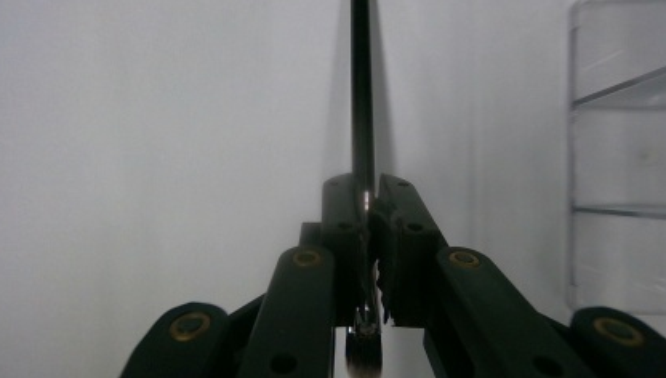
### How far away from the viewer does point (508, 68) sit? Round it. Write numbers in words.
fourteen centimetres

### How far from the camera would you say point (421, 188) is? Round it. Write numbers in words.
fourteen centimetres

### Say how far point (168, 271) is from point (540, 268). Round it. Write numbers in words.
fifteen centimetres

### How far is point (626, 191) from where the picture was taken? Round it. Write numbers in words.
fourteen centimetres

### What's the distance to point (242, 186) from the camera position? Round it. Write numbers in words.
fourteen centimetres

